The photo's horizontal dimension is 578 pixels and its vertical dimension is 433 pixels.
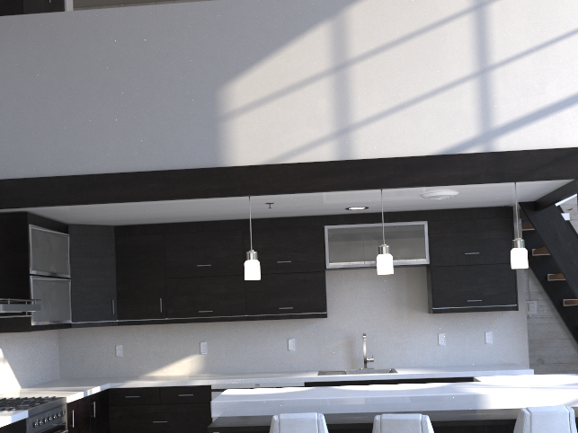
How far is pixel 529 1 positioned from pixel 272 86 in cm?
170

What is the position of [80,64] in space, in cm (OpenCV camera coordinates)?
(-138, -100, 532)

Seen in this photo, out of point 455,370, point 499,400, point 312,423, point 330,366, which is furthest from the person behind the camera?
point 330,366

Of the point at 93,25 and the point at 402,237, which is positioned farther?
the point at 402,237

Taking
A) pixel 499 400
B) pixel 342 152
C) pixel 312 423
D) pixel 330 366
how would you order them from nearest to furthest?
pixel 312 423 < pixel 499 400 < pixel 342 152 < pixel 330 366

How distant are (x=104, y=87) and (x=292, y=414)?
2604mm

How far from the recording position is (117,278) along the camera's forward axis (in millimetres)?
7160

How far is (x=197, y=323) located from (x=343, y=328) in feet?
4.49

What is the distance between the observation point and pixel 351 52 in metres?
5.21

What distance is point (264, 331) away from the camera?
7358 millimetres

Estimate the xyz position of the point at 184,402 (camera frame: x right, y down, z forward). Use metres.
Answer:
(-0.89, 1.58, 6.66)

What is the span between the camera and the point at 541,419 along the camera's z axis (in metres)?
3.80

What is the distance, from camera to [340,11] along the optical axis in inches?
207

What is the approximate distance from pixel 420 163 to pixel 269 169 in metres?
0.95

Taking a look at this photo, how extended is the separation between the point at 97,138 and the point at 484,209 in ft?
11.4

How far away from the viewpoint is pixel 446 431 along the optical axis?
14.3 feet

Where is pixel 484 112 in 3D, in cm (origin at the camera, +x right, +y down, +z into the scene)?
(123, -65, 511)

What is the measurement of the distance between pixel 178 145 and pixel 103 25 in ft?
3.12

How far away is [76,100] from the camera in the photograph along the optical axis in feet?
17.4

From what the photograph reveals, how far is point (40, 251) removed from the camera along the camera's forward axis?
6.19 metres

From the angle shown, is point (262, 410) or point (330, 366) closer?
point (262, 410)

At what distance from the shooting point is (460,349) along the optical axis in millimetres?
7226

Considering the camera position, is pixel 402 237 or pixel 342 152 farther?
pixel 402 237
